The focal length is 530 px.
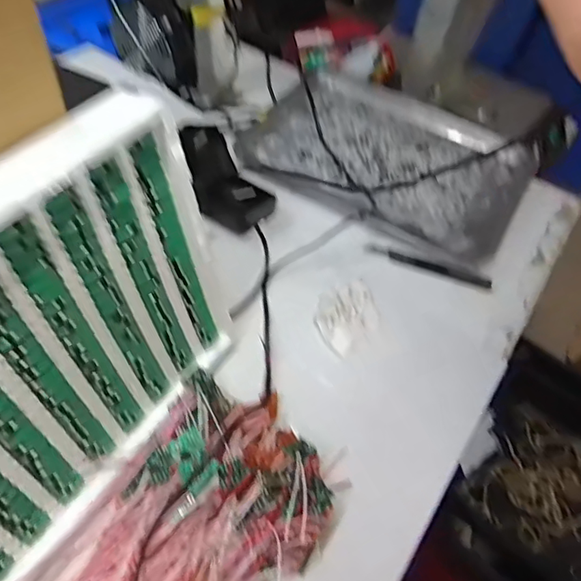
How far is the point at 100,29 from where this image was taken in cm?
81.1

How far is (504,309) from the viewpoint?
1.871 ft

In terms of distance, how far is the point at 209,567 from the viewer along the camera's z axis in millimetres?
363

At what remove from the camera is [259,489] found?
0.388 m

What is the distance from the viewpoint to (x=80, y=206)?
1.044 feet

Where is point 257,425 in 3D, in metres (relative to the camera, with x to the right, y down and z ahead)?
(-0.028, 0.112, 0.438)

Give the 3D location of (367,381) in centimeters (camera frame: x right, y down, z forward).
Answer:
(7.3, 8.7, 49.9)

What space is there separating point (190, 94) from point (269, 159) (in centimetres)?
16.1

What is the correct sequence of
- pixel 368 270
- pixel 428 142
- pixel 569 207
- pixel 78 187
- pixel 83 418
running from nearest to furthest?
pixel 78 187, pixel 83 418, pixel 368 270, pixel 569 207, pixel 428 142

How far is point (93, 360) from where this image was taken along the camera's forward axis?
14.73 inches

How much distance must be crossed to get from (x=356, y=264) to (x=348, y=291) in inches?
1.72

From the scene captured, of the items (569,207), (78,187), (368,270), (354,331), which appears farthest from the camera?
(569,207)

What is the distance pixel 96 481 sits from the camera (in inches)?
16.03

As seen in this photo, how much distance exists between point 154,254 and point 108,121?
4.06 inches

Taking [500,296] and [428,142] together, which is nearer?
[500,296]

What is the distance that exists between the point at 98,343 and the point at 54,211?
10.7 centimetres

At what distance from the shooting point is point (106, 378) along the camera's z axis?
15.35 inches

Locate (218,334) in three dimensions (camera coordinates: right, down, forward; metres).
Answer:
(-0.066, 0.041, 0.487)

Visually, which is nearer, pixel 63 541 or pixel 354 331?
pixel 63 541

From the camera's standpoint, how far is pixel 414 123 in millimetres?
772

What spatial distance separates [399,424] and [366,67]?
585 millimetres

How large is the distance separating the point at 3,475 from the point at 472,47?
891 millimetres

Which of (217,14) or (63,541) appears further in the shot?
(217,14)
